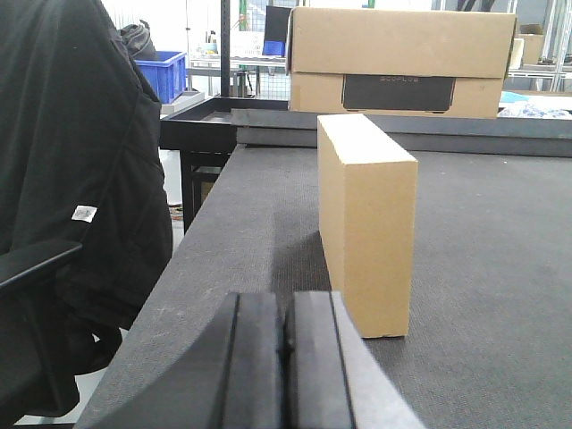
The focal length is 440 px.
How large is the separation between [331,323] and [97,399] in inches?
10.64

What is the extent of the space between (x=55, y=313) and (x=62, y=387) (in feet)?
0.481

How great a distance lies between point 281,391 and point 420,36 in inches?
38.29

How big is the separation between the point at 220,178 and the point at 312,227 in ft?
0.892

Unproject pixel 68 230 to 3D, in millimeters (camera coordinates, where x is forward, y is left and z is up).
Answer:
(816, 376, -62)

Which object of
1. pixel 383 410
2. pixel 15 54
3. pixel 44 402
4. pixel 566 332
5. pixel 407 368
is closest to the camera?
pixel 383 410

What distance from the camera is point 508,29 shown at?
92.2 centimetres

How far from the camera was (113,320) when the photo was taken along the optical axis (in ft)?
2.905

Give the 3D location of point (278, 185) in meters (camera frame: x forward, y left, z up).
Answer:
(0.755, -0.007, 0.018)

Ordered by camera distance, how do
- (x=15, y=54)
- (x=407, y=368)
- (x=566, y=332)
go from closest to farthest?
1. (x=407, y=368)
2. (x=566, y=332)
3. (x=15, y=54)

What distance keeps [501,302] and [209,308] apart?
273mm

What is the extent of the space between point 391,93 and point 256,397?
972 millimetres

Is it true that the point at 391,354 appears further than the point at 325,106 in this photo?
No

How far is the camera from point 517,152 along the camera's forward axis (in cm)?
97.2

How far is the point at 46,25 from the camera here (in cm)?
84.3

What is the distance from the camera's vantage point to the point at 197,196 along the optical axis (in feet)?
5.093

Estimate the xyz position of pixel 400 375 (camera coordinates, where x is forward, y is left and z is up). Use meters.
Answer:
(0.324, -0.092, -0.131)

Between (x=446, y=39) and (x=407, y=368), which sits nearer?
(x=407, y=368)

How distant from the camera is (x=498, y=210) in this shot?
0.657m

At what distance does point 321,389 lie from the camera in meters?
0.075

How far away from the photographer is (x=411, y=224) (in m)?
0.329

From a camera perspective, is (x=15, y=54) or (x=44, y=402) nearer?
(x=44, y=402)

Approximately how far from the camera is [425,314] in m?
0.398
